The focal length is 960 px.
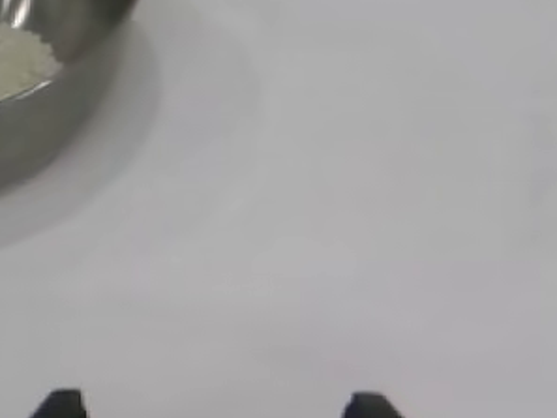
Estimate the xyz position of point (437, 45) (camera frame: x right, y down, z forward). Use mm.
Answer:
(78, -80, 478)

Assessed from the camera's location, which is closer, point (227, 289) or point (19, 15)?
point (227, 289)

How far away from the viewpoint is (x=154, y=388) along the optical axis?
0.349 meters

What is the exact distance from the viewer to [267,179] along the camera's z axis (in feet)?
1.372

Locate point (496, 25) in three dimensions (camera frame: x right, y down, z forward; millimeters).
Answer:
(108, -92, 490)

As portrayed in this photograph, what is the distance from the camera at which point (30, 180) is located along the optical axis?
415mm

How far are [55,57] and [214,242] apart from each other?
0.432 ft

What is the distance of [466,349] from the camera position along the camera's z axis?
364 millimetres

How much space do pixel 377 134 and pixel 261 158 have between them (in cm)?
5.5

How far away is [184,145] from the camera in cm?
43.1

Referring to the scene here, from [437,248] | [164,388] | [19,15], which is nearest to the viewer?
[164,388]

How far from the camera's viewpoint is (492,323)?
0.373 m

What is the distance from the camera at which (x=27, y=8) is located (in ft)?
1.511

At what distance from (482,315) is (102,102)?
7.82 inches

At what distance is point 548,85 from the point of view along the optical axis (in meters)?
0.462

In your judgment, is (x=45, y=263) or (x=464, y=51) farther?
(x=464, y=51)

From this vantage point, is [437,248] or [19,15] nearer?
[437,248]

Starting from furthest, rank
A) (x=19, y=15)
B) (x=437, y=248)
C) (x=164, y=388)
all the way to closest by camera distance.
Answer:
(x=19, y=15), (x=437, y=248), (x=164, y=388)

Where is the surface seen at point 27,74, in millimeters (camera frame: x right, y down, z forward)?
(-117, -63, 444)

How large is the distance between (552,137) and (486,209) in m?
0.055

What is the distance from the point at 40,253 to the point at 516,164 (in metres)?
0.208

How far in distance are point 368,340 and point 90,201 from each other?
0.133 metres

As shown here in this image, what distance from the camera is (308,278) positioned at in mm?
383
